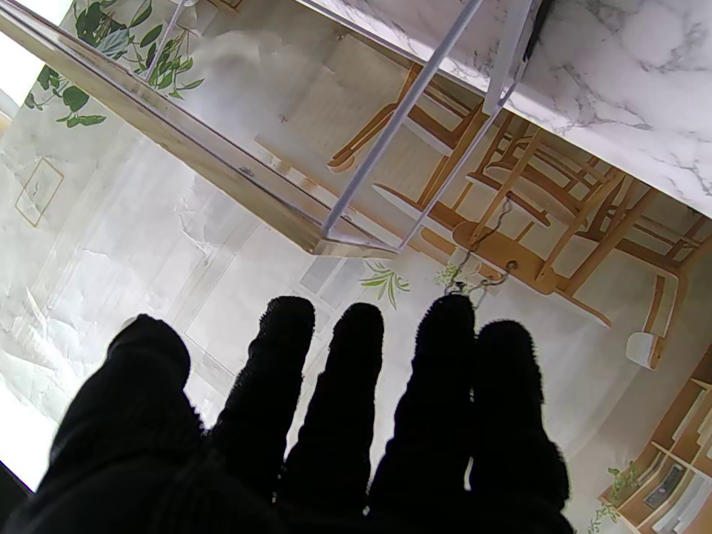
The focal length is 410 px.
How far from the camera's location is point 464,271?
684 mm

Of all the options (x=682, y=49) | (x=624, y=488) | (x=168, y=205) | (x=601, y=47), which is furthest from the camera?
(x=168, y=205)

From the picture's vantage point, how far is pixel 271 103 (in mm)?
739

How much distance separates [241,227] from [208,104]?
252mm

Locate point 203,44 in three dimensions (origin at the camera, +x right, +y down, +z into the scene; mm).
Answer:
(-291, -421, 753)

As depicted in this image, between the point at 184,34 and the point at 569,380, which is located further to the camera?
the point at 184,34

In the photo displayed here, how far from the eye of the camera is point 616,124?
345mm

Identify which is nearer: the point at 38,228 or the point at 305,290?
the point at 305,290

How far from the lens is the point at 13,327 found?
0.767m

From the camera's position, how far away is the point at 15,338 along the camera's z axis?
766 millimetres

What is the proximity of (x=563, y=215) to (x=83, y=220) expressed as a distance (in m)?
0.876

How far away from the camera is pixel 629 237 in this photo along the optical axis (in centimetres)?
69.1

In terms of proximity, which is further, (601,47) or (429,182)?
(429,182)

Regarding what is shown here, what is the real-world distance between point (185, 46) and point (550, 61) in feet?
2.286

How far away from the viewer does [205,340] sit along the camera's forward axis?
0.690 m

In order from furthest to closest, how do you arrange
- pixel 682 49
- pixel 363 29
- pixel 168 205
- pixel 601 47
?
pixel 168 205 > pixel 363 29 > pixel 601 47 > pixel 682 49

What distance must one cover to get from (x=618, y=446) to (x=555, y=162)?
1.447 feet

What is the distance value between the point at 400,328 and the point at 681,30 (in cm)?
49.3

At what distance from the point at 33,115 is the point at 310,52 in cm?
62.3

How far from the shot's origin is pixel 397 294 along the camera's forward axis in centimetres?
66.7

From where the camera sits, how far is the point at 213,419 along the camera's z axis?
68.0 cm

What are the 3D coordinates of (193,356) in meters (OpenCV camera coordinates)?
(-0.293, 0.160, 0.690)

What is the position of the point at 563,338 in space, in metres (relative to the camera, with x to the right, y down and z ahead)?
(0.310, 0.110, 0.655)
